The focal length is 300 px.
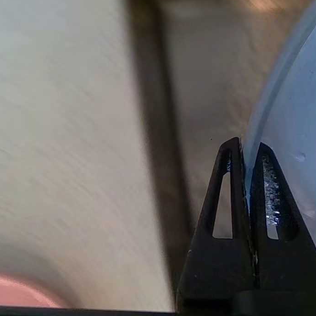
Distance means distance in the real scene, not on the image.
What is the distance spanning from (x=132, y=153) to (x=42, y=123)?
8.1 centimetres

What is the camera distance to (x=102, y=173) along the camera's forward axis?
0.958 feet

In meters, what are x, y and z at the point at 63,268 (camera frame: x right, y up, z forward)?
(-0.087, -0.106, 0.303)

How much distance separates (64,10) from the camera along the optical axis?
0.27m

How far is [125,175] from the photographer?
0.955 feet

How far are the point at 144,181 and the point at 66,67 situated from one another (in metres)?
0.12

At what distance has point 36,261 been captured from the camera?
0.983ft

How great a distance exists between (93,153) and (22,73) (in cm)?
8.8

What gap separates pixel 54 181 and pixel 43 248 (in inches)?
2.53

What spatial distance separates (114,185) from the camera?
294 millimetres

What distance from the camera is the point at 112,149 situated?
0.29m

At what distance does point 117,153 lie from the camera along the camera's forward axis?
0.29m

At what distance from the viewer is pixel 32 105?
28.0cm

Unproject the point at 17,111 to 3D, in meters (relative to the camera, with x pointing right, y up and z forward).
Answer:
(-0.117, 0.040, 0.279)

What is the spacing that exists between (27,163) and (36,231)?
0.06m

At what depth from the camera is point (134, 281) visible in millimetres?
302

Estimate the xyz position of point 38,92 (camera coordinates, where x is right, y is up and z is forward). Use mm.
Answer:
(-100, 56, 279)

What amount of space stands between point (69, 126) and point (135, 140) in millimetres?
59
